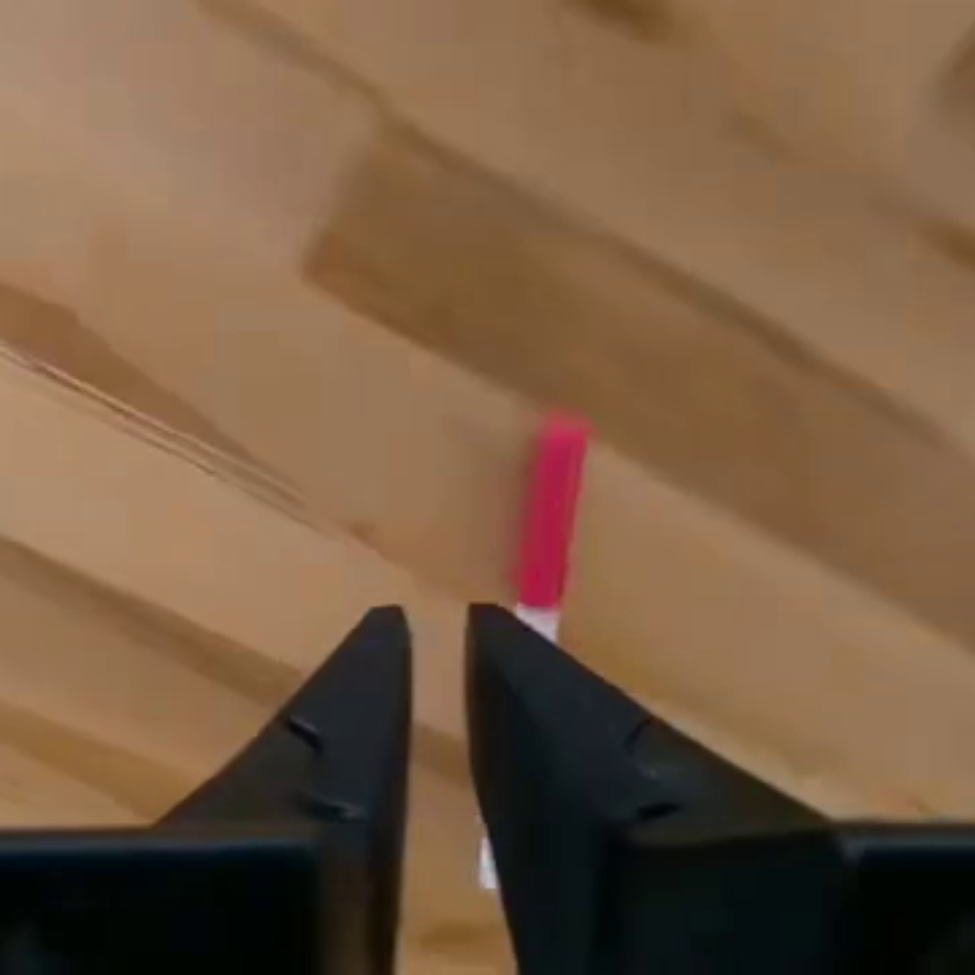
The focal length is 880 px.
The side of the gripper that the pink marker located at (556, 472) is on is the right.
